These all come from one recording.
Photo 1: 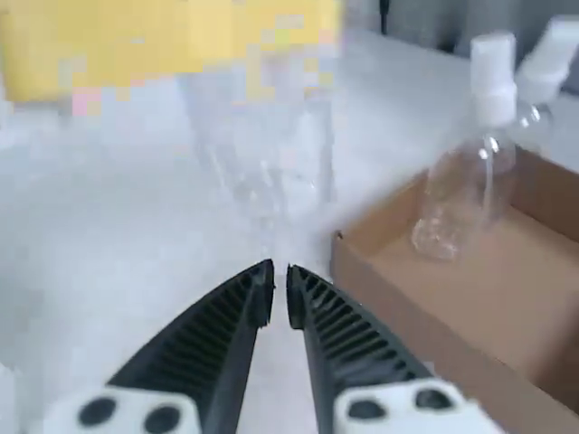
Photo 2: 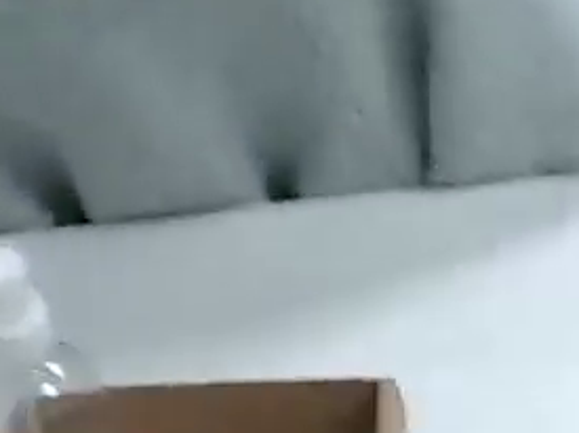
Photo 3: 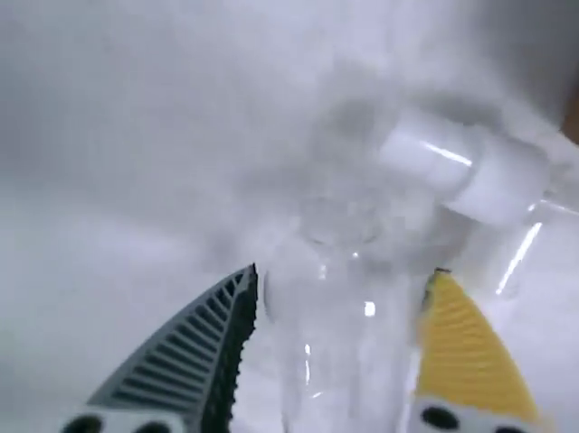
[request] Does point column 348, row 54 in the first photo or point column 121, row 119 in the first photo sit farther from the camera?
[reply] Point column 348, row 54 in the first photo
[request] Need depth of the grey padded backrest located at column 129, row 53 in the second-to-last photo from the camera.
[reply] 472 millimetres
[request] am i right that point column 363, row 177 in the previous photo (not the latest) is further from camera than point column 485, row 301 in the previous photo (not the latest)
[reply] Yes
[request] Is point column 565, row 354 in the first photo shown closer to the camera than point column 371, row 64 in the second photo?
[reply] Yes
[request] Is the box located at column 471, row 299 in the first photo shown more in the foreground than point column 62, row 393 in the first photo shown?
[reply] No
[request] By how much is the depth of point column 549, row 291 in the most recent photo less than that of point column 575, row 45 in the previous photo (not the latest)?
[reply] 319 millimetres
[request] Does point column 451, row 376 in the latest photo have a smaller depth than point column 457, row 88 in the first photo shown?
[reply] Yes
